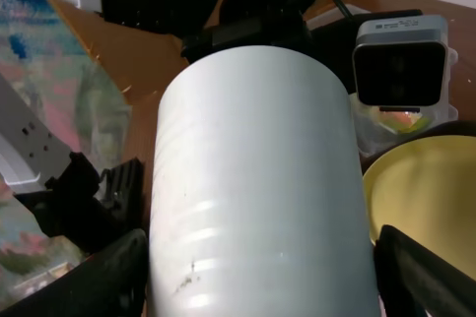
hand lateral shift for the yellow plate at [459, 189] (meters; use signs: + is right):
0.218
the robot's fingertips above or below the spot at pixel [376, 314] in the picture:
above
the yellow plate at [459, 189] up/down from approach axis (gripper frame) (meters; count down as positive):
0.122
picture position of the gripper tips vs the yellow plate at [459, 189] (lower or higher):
lower
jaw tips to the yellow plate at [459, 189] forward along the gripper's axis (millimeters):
219
